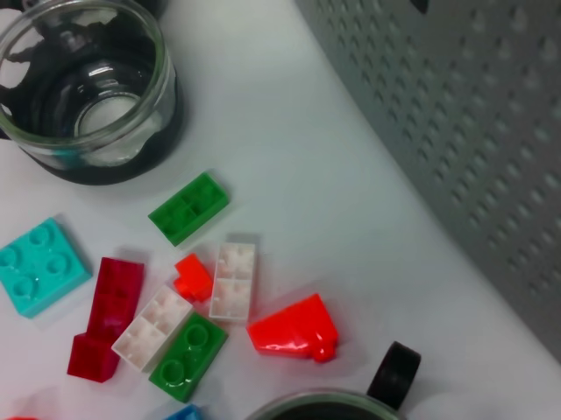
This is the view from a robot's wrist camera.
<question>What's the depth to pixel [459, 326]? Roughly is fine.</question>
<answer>213 mm</answer>
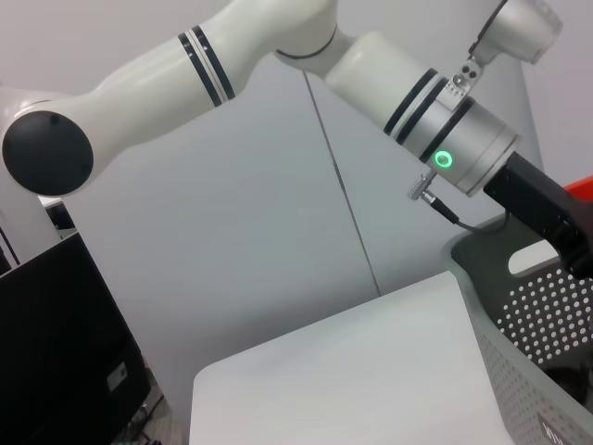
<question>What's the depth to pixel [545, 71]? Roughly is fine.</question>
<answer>755 mm</answer>
